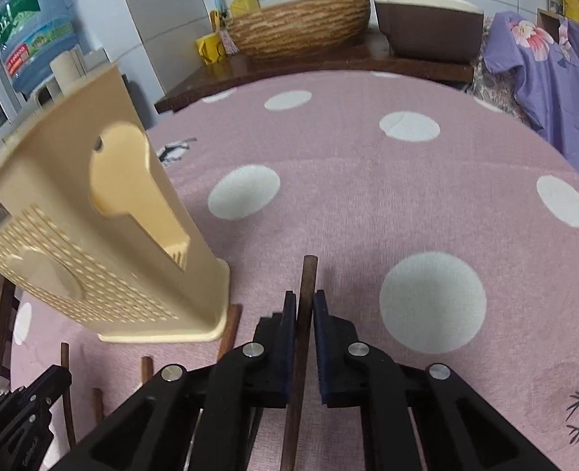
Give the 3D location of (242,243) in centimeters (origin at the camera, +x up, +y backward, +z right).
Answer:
(-0.6, -20.3, -3.7)

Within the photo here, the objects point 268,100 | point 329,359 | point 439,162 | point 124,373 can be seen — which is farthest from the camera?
point 268,100

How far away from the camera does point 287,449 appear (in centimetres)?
9.2

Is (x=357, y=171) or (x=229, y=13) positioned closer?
(x=357, y=171)

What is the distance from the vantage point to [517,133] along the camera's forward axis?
21.3cm

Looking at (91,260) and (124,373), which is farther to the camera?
(124,373)

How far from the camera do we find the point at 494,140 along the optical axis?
21.1 centimetres

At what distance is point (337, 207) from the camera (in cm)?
20.2

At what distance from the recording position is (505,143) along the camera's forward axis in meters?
0.206

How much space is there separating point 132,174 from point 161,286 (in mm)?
60

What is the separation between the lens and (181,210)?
5.45 inches

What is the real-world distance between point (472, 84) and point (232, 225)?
1.834 feet

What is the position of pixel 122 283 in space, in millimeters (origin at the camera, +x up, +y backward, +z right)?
(-21, -99, -75)

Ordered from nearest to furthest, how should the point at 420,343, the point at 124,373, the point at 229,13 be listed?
the point at 420,343, the point at 124,373, the point at 229,13

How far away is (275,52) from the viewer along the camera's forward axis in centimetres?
49.8

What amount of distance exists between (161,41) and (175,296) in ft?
2.684

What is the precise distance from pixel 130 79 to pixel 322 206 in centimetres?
79.1

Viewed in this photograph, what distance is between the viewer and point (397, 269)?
15.8 centimetres

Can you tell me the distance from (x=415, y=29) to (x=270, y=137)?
0.368m

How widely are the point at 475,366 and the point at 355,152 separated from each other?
8.25 inches

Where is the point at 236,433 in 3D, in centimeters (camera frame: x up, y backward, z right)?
(-4.2, -4.3, -1.2)

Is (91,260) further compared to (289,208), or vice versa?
(289,208)

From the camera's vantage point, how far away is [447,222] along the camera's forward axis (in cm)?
16.9
